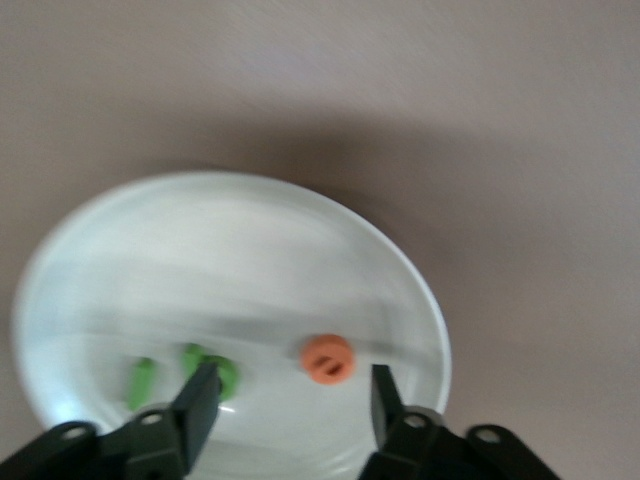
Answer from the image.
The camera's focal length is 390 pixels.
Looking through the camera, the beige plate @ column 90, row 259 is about 6.8 inches away.
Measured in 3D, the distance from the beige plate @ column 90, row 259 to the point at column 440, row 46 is 6.9 inches.
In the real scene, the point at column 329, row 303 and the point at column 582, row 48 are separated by 6.0 inches, point to point.
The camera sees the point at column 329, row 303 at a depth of 7.5 inches.
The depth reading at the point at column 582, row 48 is 6.0 inches.
